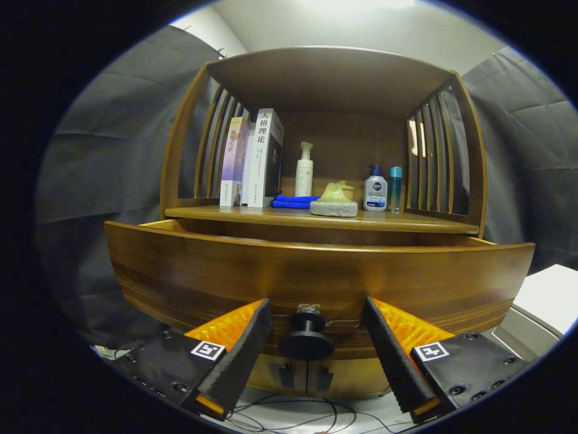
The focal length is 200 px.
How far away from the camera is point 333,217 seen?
0.908 ft

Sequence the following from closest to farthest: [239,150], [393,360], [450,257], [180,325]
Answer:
[393,360], [450,257], [180,325], [239,150]

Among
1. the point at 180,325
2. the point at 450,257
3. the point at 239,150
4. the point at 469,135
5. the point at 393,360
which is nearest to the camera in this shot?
the point at 393,360

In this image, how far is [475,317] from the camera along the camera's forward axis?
11.5 cm

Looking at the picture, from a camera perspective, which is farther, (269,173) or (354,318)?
(269,173)

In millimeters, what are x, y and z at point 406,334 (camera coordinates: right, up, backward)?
(61, -75, -76)

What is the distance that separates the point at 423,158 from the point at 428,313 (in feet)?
1.575

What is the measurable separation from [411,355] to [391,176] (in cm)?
51.1

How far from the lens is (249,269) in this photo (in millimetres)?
148

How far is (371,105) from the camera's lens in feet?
1.558

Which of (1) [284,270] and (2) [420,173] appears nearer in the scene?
(1) [284,270]

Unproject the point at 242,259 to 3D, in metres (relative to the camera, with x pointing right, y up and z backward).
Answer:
(-0.037, -0.037, -0.148)

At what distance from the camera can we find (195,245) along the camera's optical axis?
15.4cm

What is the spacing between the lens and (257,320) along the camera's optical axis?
11.2cm

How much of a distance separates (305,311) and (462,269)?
14.4 centimetres

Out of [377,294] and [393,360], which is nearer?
[393,360]

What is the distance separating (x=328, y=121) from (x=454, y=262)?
0.613 metres

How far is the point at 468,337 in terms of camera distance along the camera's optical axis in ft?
0.149

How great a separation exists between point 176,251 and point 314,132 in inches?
22.87

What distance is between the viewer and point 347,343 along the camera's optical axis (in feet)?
0.462

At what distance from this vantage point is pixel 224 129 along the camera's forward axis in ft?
1.488

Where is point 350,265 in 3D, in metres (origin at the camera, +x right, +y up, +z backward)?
(0.044, -0.041, -0.135)
